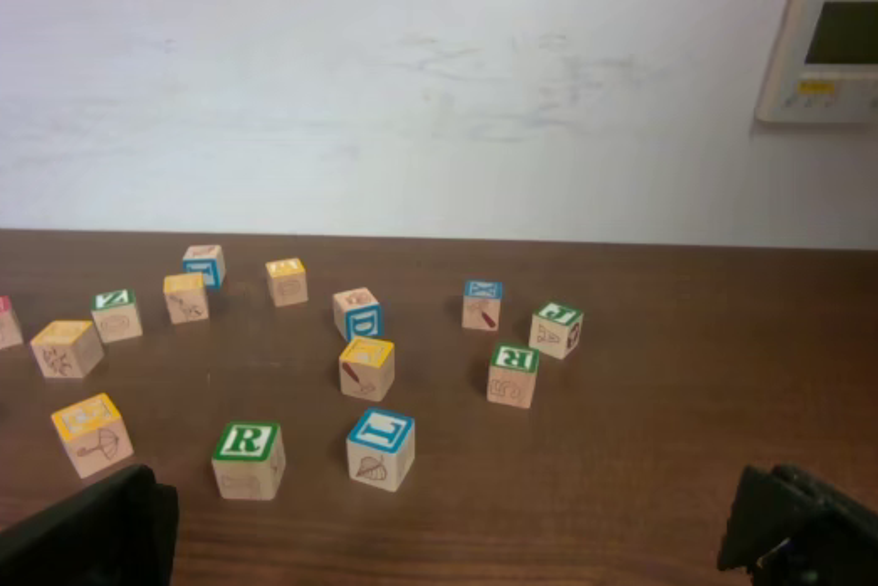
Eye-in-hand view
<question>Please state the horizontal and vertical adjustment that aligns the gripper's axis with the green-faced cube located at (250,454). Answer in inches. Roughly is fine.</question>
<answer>Left by 4 in, then down by 5 in.</answer>
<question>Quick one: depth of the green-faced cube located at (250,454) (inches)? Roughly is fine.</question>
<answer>12 in.</answer>
